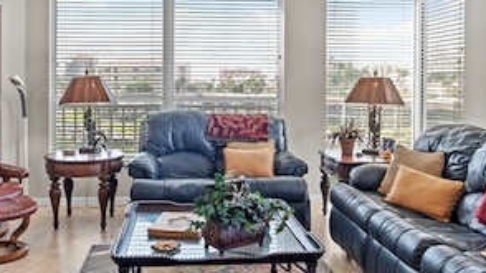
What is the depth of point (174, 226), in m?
2.962
